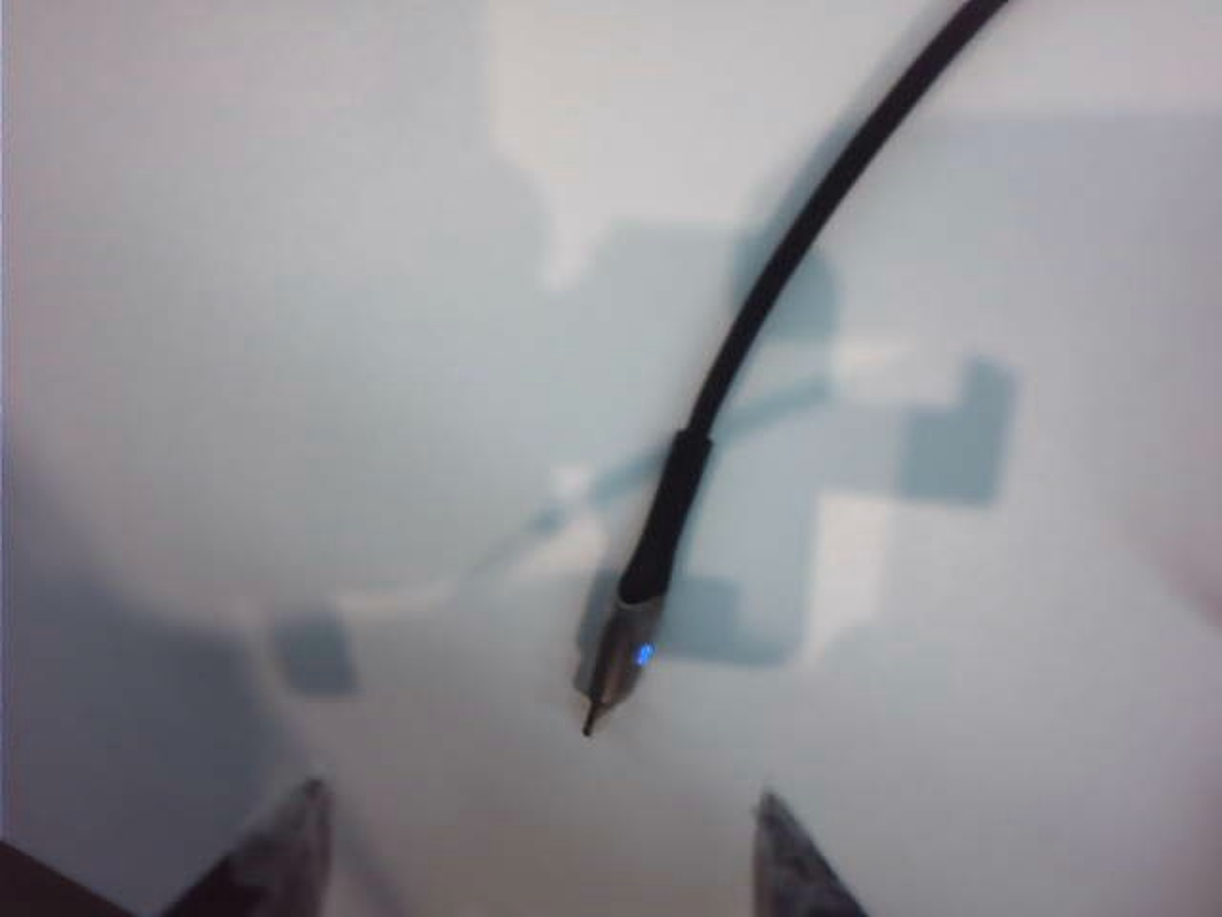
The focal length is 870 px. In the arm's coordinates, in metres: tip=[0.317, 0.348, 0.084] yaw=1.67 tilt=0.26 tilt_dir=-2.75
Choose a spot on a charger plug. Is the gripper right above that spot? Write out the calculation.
Charger plug: pixel (621, 660)
Going straight down, the gripper lands at: (593, 604)
Error right in the picture: about 0.005 m
Error up in the picture: about -0.009 m
Picture right, in the arm's axes = (cos(yaw), sin(yaw)) = (cos(1.67), sin(1.67)) = (-0.099, 0.995)
Picture up, in the arm's axes = (-sin(yaw), cos(yaw)) = (-0.995, -0.099)
Move = error right * picture right + error up * picture up = 0.005 * (-0.099, 0.995) + (-0.009) * (-0.995, -0.099) = (0.008, 0.006) m
Goal = tip + move = (0.317, 0.348) + (0.008, 0.006) = (0.325, 0.354) m
Length of the move = sqrt(0.008^2 + 0.006^2) = 0.010 m
Lined up (within 0.02 m)? 0.010 < 0.02, so yes
